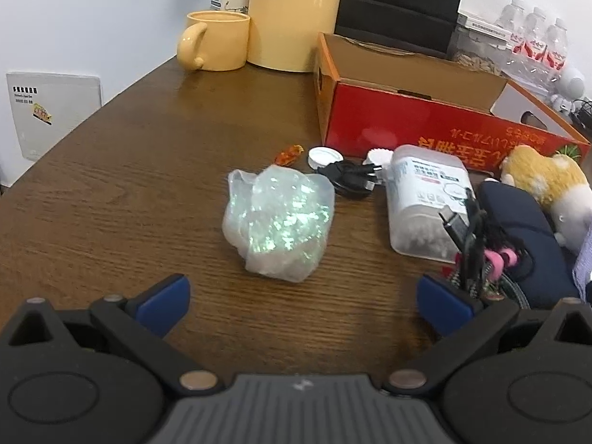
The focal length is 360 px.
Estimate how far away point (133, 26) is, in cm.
74.6
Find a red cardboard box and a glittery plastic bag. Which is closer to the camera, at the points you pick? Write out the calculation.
Red cardboard box: pixel (380, 97), depth ≈ 30.0 cm
Glittery plastic bag: pixel (279, 213), depth ≈ 18.0 cm
Depths: 18.0 < 30.0
Closer to the camera: glittery plastic bag
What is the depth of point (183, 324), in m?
0.17
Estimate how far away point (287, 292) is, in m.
0.20
